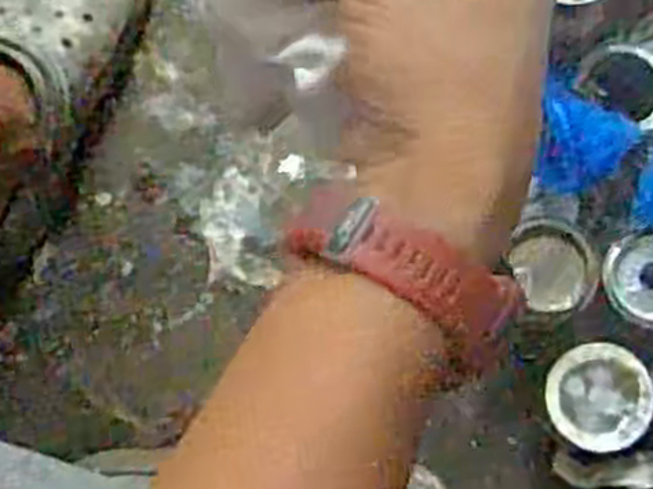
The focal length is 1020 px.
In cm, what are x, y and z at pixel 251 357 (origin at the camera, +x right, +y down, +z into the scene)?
(-2.3, 3.5, 31.4)

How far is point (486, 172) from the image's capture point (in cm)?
30.2

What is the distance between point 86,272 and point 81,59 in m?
0.16

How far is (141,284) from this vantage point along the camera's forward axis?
810 millimetres

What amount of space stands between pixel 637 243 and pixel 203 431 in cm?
48.2

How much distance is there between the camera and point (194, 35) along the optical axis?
0.85 metres

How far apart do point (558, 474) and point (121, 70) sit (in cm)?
46.6

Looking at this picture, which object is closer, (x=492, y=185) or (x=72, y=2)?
(x=492, y=185)

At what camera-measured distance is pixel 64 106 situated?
775mm

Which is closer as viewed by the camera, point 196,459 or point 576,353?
point 196,459

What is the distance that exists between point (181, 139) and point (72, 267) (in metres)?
0.13

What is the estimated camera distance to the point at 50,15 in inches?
30.80

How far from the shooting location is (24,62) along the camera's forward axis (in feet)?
2.42

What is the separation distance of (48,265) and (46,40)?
0.561 ft

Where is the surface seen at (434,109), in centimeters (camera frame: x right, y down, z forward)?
(3.2, -4.0, 30.3)

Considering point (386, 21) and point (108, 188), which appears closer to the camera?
point (386, 21)

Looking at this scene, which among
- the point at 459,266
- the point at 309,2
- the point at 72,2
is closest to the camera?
the point at 459,266

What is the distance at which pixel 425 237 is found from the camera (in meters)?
0.29

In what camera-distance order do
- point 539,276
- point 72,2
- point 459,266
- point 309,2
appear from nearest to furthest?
point 459,266, point 309,2, point 539,276, point 72,2

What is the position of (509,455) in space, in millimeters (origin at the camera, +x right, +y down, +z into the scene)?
(137, 158, 750)

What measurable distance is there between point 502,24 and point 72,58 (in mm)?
527

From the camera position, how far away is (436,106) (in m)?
0.30

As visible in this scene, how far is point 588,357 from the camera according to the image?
0.70 m
